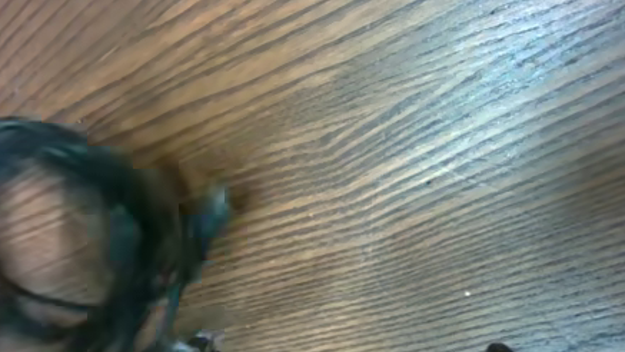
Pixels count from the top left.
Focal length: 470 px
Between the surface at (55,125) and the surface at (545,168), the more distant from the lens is the surface at (55,125).
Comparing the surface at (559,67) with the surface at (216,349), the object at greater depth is the surface at (216,349).
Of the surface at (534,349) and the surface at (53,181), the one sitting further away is the surface at (53,181).
